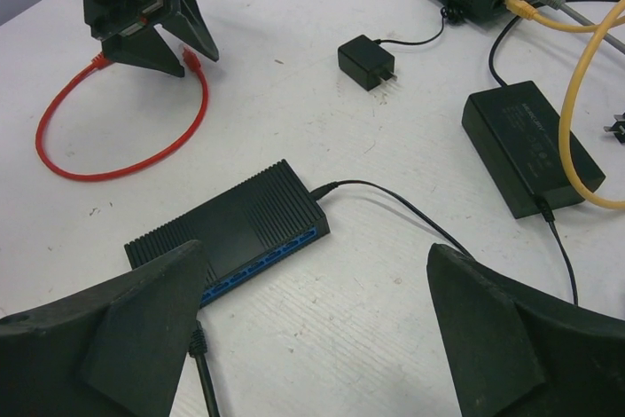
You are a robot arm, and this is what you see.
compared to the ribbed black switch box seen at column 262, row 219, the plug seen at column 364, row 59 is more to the right in this shot.
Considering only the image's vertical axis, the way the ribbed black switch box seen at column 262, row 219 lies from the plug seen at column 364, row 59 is down.
